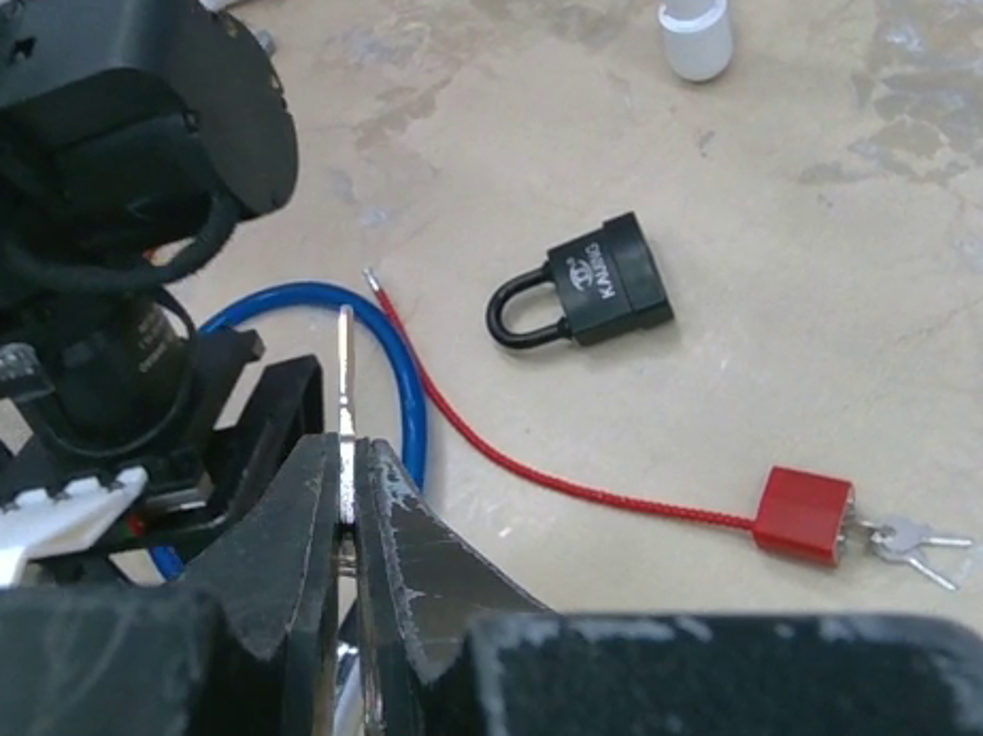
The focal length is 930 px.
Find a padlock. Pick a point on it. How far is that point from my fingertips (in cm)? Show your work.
Where the fingertips would meet: pixel (349, 468), depth ≈ 14.8 cm
Padlock: pixel (598, 269), depth ≈ 44.6 cm
Forward = object depth − fingertip depth = 44.6 − 14.8 = 29.8 cm
Right of the fingertips ≈ 11.6 cm
Down from the fingertips ≈ -4.3 cm
Straight-line distance = √(forward² + right² + down²) = √(29.8² + 11.6² + (-4.3)²) = 32.3 cm
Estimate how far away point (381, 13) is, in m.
0.65
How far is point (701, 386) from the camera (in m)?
0.42
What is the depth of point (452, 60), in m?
0.59
